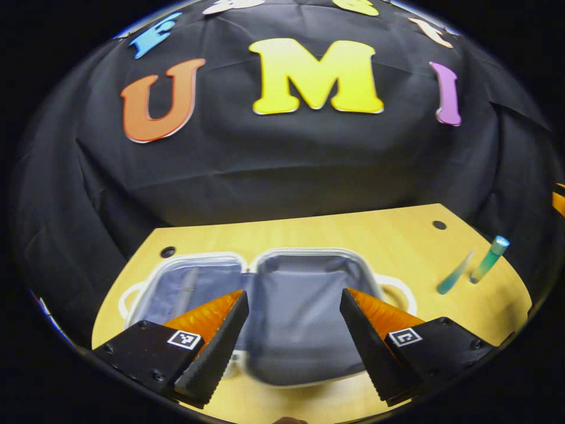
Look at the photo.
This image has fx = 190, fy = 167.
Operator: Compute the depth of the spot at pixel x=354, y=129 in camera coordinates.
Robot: 37.0cm
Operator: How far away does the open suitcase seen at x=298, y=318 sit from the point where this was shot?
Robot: 25.6cm
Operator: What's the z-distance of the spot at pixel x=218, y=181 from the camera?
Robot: 45.1cm
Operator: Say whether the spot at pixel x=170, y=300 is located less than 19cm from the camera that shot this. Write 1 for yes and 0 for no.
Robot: 0
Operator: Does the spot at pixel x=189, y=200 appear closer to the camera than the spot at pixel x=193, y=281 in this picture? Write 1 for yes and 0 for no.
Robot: 0
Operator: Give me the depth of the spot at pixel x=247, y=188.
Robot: 46.1cm
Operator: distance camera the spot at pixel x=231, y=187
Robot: 45.9cm
